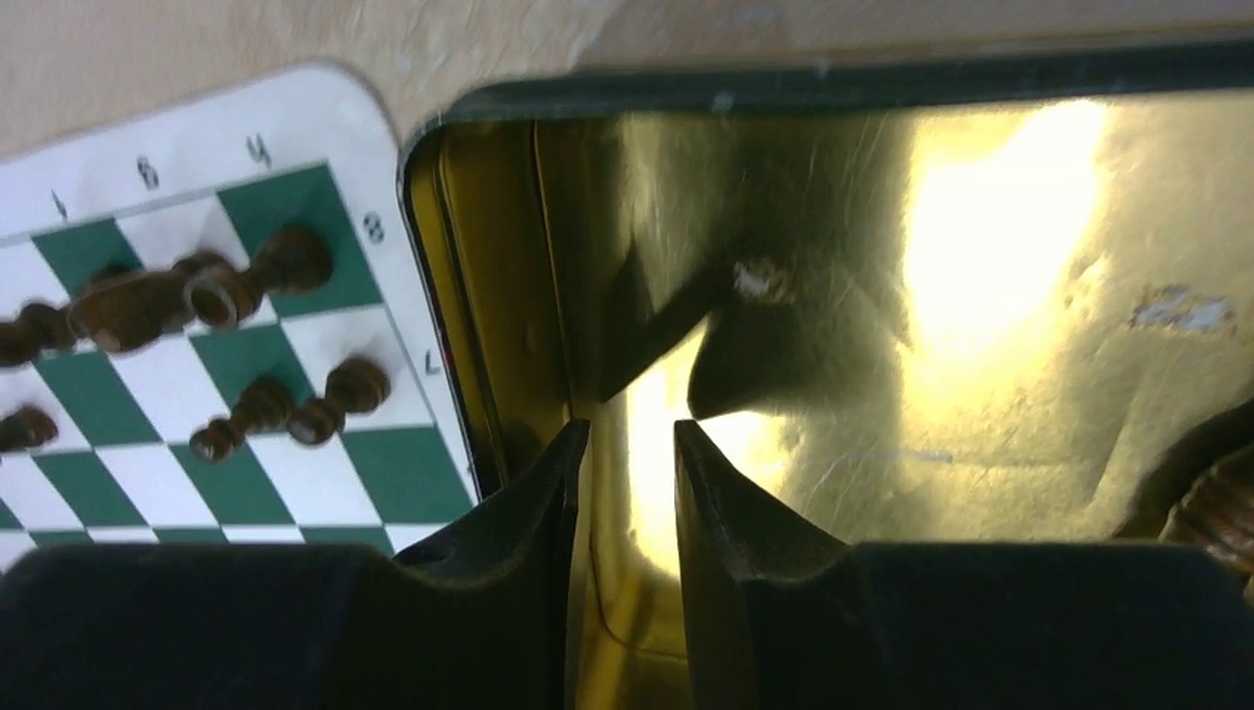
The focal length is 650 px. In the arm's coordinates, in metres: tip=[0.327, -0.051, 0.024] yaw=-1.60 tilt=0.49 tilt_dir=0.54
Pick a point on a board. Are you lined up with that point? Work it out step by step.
Board: pixel (268, 156)
Where the gripper would land: (647, 403)
Error right in the image: about -0.095 m
Error up in the image: about 0.056 m
Image right, in the arm's axes = (cos(yaw), sin(yaw)) = (cos(-1.60), sin(-1.60)) = (-0.029, -1.000)
Image up, in the arm's axes = (-sin(yaw), cos(yaw)) = (1.000, -0.029)
Move = error right * image right + error up * image up = -0.095 * (-0.029, -1.000) + 0.056 * (1.000, -0.029) = (0.059, 0.093) m
Target = tip + move = (0.327, -0.051) + (0.059, 0.093) = (0.386, 0.042) m
Length of the move = sqrt(0.059^2 + 0.093^2) = 0.110 m
Lined up (within 0.02 m)? 0.110 >= 0.02, so no
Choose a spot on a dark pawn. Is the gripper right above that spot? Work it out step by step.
Dark pawn: pixel (358, 388)
Where the gripper would land: (647, 403)
Error right in the image: about -0.078 m
Error up in the image: about -0.003 m
Image right, in the arm's axes = (cos(yaw), sin(yaw)) = (cos(-1.60), sin(-1.60)) = (-0.029, -1.000)
Image up, in the arm's axes = (-sin(yaw), cos(yaw)) = (1.000, -0.029)
Move = error right * image right + error up * image up = -0.078 * (-0.029, -1.000) + (-0.003) * (1.000, -0.029) = (-0.001, 0.078) m
Target = tip + move = (0.327, -0.051) + (-0.001, 0.078) = (0.326, 0.027) m
Length of the move = sqrt((-0.001)^2 + 0.078^2) = 0.078 m
Lined up (within 0.02 m)? 0.078 >= 0.02, so no
